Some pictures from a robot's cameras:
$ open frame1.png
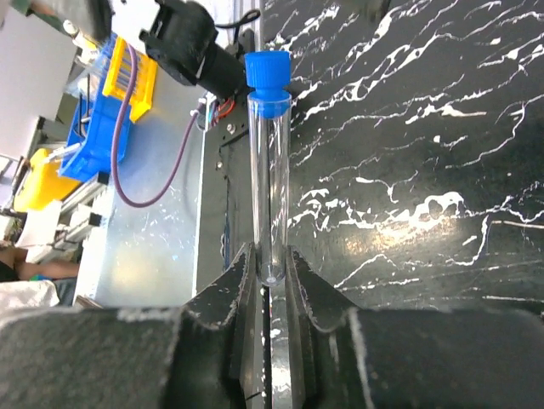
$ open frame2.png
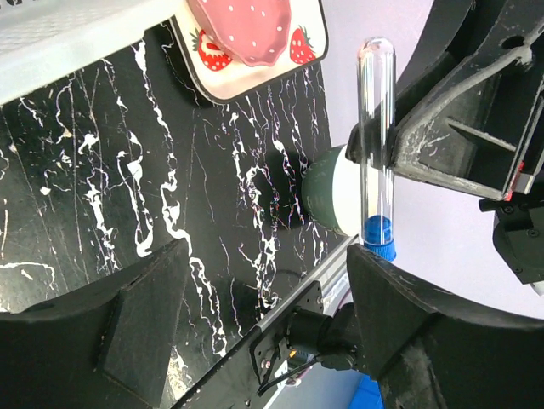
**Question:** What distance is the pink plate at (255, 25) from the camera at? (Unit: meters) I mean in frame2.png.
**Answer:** Around 0.435 metres

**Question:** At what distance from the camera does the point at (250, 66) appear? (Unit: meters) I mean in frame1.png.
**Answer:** Around 0.091 metres

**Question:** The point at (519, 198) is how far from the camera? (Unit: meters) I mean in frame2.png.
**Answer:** Around 0.226 metres

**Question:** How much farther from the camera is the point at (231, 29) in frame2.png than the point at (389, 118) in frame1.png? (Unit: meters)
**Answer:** 0.080 metres

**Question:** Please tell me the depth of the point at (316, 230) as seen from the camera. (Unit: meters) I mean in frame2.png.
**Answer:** Around 0.613 metres

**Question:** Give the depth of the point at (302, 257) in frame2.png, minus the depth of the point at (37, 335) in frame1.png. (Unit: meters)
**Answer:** 0.542 metres

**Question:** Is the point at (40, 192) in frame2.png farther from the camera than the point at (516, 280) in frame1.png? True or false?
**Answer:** True

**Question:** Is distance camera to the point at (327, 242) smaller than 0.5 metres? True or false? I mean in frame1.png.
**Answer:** True

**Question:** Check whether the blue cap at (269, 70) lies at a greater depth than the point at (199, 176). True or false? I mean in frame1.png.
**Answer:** False

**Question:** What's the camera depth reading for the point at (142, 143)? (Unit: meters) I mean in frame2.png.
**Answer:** Around 0.324 metres

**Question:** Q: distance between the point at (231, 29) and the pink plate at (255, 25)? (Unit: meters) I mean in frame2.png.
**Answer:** Around 0.052 metres

